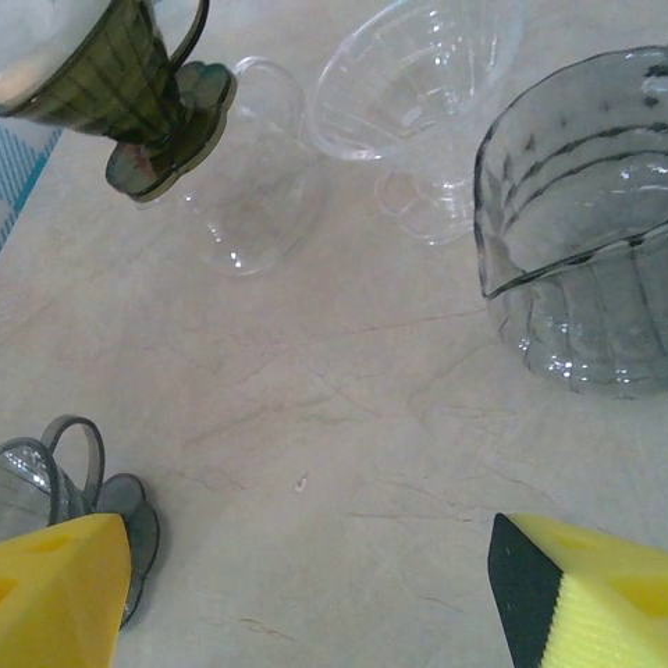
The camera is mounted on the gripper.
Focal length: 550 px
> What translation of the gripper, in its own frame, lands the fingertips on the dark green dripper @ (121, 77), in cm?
8.6 cm to the left, 6.9 cm up and 21.2 cm forward, relative to the hand.
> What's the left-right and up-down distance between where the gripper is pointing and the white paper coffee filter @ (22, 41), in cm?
12.9 cm to the left and 8.4 cm up to line up with the white paper coffee filter @ (22, 41).
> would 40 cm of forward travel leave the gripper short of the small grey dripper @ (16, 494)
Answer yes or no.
No
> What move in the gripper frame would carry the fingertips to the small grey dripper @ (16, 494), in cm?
Measured from the fingertips in the gripper frame, the small grey dripper @ (16, 494) lies 17.0 cm to the left, 15.2 cm down and 17.6 cm forward.
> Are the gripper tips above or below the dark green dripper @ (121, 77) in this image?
In the image, the gripper tips are below the dark green dripper @ (121, 77).
